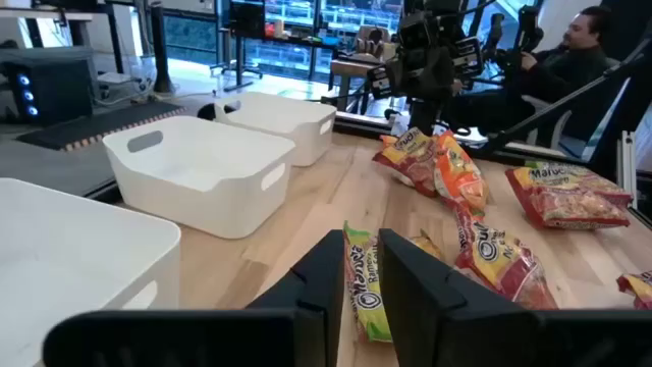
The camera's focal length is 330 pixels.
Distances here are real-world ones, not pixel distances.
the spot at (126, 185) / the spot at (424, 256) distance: 0.39 m
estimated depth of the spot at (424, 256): 0.08 m
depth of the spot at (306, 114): 0.63 m
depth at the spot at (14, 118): 2.99 m
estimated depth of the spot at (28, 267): 0.30 m
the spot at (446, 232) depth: 0.43 m
